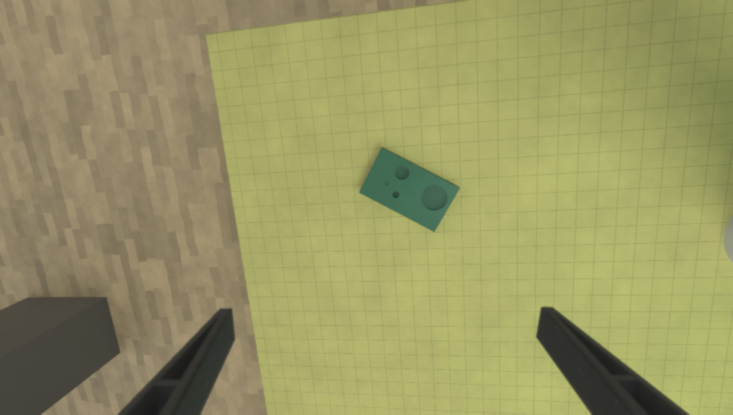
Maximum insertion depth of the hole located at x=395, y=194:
0.6 cm
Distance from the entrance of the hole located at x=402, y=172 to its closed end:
0.6 cm
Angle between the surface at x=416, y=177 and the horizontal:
0°
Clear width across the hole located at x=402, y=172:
1.6 cm
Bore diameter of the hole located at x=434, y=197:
2.9 cm
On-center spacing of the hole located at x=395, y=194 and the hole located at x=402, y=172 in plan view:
2.6 cm
